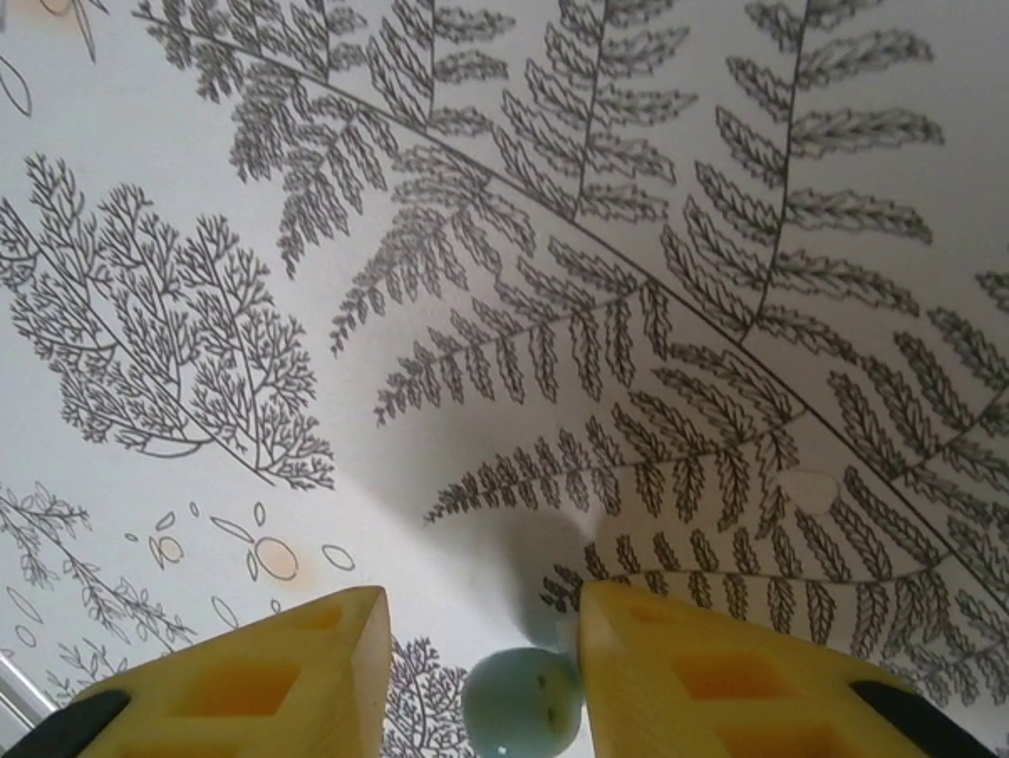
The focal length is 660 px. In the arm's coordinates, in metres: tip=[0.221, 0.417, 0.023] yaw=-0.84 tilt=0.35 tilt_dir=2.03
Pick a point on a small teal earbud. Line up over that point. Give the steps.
Small teal earbud: pixel (525, 708)
Where the gripper would land: (506, 571)
Offset right in the picture: about 0.008 m
Offset up in the picture: about -0.011 m
Picture right, in the arm's axes = (cos(yaw), sin(yaw)) = (cos(-0.84), sin(-0.84)) = (0.667, -0.745)
Picture up, in the arm's axes = (-sin(yaw), cos(yaw)) = (0.745, 0.667)
Move = offset right * picture right + offset up * picture up = 0.008 * (0.667, -0.745) + (-0.011) * (0.745, 0.667) = (-0.003, -0.013) m
Target = tip + move = (0.221, 0.417) + (-0.003, -0.013) = (0.218, 0.404) m
Distance to move = sqrt((-0.003)^2 + (-0.013)^2) = 0.013 m
Lined up already (within 0.02 m)? 0.013 < 0.02, so yes
